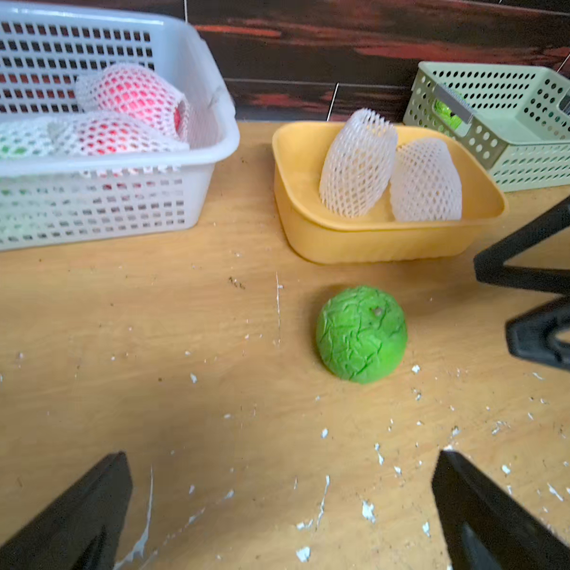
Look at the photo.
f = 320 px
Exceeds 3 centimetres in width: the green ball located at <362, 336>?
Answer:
Yes.
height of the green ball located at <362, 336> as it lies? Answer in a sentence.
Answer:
The green ball located at <362, 336> stands 5.9 centimetres high.
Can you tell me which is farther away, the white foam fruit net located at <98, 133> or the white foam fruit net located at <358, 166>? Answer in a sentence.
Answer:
Comparing how far the white foam fruit net located at <98, 133> and the white foam fruit net located at <358, 166> are from the camera, the farther is the white foam fruit net located at <358, 166>.
